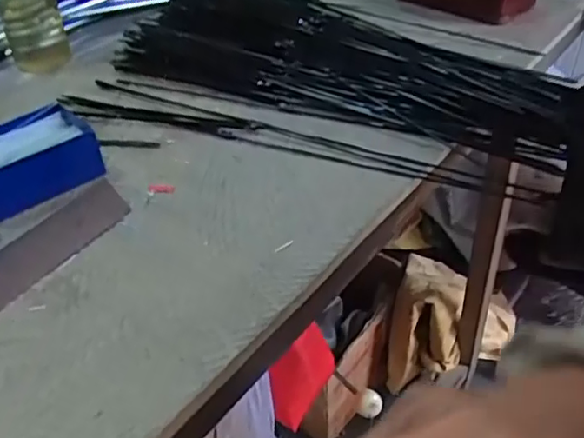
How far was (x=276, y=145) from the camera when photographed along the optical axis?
0.59 m

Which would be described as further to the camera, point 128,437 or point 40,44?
point 40,44

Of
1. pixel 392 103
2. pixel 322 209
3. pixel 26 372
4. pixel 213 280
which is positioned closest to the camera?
pixel 26 372

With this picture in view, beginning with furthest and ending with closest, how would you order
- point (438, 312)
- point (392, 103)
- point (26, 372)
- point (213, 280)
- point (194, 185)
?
point (438, 312)
point (392, 103)
point (194, 185)
point (213, 280)
point (26, 372)

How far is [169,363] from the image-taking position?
38.2 cm

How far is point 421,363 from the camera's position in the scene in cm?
119.6

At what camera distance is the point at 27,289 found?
44.8 centimetres

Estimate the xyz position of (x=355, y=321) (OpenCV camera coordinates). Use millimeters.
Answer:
(128, 210, 1232)

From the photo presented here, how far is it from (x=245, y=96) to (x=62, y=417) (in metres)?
0.41

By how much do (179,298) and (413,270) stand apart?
2.832 ft

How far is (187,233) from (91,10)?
53.9 cm

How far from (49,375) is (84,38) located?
61.5 centimetres

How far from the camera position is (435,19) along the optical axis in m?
0.80

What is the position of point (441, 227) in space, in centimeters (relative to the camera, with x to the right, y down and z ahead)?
(40.1, 2.3, 163.2)

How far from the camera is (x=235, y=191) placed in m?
0.54

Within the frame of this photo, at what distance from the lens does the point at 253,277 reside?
44.3 cm

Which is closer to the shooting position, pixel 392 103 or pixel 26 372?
pixel 26 372

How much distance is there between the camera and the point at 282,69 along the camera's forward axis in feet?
2.27

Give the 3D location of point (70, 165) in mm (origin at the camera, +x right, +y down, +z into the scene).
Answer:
(-200, -48, 547)

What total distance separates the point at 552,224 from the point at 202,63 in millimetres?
728

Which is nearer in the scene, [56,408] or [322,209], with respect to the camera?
[56,408]

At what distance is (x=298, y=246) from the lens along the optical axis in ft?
1.52

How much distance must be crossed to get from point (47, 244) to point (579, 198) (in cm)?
88.9
